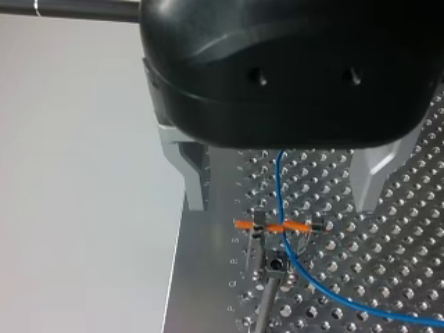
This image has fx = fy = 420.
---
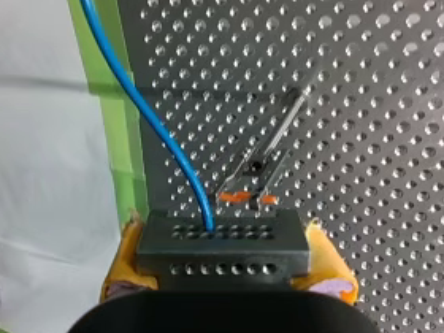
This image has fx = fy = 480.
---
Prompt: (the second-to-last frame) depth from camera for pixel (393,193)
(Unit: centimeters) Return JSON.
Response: {"answer_cm": 39.3}

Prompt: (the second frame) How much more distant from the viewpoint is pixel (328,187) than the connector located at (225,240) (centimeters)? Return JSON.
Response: {"answer_cm": 30.2}

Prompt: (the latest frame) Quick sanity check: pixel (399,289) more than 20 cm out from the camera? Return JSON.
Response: {"answer": true}

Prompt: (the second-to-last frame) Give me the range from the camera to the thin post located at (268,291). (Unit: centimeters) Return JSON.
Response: {"answer_cm": 23.9}

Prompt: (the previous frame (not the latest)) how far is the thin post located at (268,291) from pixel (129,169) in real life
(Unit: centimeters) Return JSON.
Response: {"answer_cm": 22.5}

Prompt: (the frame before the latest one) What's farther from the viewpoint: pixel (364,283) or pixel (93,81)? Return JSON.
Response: {"answer": "pixel (93,81)"}

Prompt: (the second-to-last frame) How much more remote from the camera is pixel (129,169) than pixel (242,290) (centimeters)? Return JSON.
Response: {"answer_cm": 8.5}

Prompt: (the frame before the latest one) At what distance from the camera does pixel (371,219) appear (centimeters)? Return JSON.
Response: {"answer_cm": 37.4}

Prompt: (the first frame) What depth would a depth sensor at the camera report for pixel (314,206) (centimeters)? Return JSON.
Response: {"answer_cm": 38.4}

